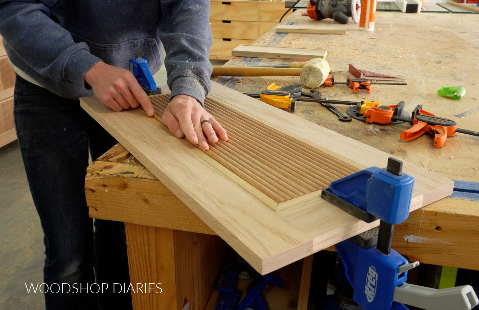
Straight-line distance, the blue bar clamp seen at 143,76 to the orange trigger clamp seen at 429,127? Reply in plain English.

I get 0.71 metres.

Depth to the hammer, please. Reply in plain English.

Around 1.43 metres.

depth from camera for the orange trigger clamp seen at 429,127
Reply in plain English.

Roughly 1.16 metres.

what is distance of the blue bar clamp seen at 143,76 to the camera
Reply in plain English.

The depth is 1.31 metres.

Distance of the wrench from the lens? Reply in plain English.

1.33 metres from the camera.

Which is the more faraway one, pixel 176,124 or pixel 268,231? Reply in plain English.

That's pixel 176,124.

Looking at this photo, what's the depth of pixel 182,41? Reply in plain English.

About 1.25 metres.

